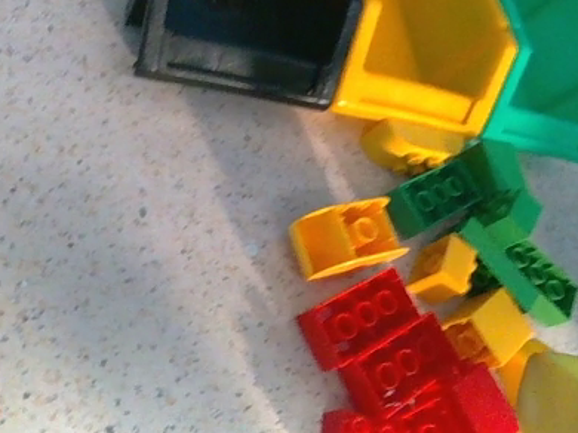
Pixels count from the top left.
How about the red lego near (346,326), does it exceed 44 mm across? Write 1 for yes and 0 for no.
0
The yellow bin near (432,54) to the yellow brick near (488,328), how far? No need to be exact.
Just about 211 mm.
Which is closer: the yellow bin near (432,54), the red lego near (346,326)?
The red lego, by the look of it.
